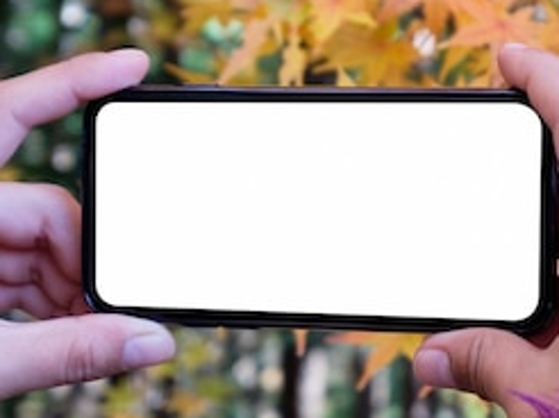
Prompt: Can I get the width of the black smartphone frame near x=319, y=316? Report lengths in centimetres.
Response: 7.2 centimetres.

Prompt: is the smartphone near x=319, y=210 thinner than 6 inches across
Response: Yep.

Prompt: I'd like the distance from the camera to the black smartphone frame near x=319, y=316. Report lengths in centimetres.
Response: 41.0 centimetres.

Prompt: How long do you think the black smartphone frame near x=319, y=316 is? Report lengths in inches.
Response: 5.7 inches.

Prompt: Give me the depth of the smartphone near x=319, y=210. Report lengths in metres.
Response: 0.417 metres.

